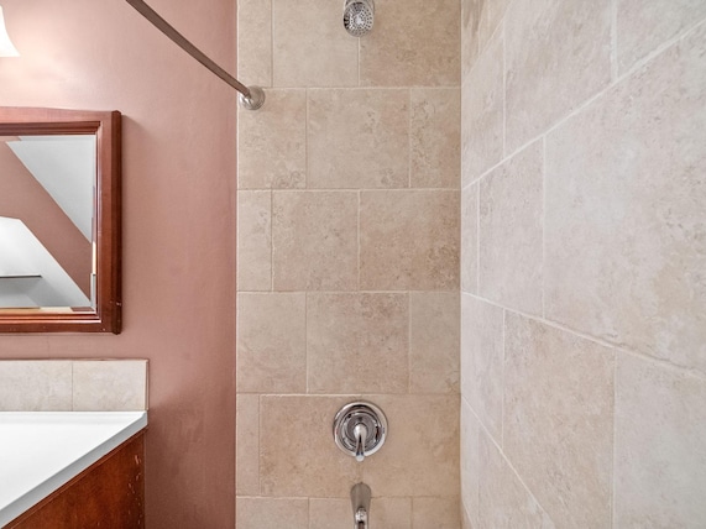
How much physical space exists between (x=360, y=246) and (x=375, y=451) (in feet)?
1.92

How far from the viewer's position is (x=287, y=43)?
1.18 meters

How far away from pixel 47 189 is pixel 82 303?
1.19ft

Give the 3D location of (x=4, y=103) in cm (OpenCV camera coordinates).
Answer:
(-108, -50, 125)

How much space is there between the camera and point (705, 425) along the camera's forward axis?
326mm

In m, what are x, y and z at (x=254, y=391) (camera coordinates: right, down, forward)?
(-0.29, 0.37, 1.18)

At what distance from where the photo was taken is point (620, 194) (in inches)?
17.4

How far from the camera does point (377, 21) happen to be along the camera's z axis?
46.0 inches

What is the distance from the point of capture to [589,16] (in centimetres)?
50

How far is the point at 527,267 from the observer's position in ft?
2.24

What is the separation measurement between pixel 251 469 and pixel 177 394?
0.32 meters

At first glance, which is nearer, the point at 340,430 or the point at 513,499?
the point at 513,499

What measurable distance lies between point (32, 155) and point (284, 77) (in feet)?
2.69

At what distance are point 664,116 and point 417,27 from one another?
0.96 metres

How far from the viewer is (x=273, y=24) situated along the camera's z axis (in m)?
1.17

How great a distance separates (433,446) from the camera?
1.18 metres

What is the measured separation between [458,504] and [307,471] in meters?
0.44

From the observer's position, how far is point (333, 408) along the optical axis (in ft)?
3.86

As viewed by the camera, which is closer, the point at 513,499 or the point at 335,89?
the point at 513,499

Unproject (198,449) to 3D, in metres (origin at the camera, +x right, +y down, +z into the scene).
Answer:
(-0.47, 0.56, 1.24)
